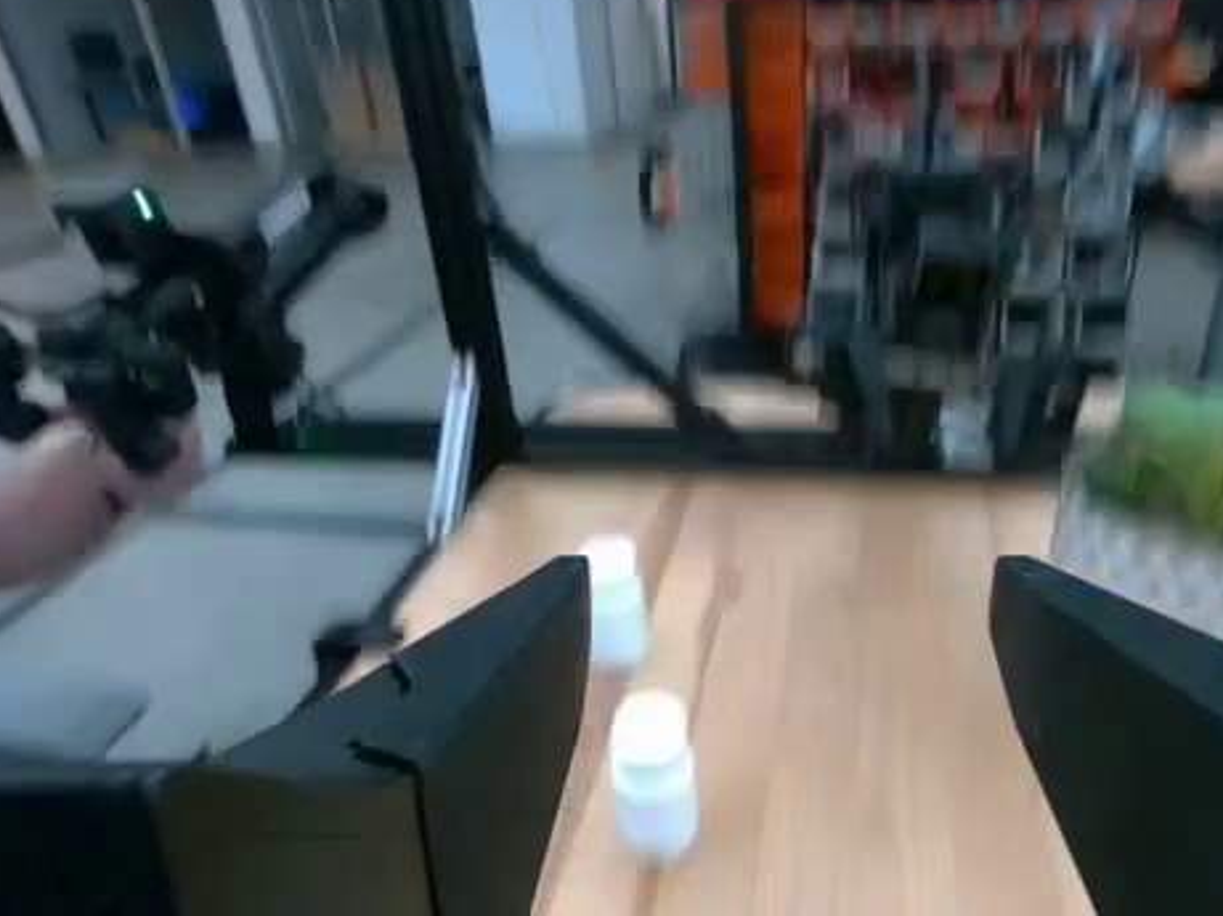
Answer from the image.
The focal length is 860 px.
How far is the plant located at (1197,465) from where the picture was taken, in centimetres?

42.0 cm

How far is the white bottle located at (651,755) from where the picture was taken, in centimetres?

39.3 cm

If I drew a straight line from the plant located at (1197,465) to the white bottle located at (651,755), how long would it be, in centimetres?

30.0 cm

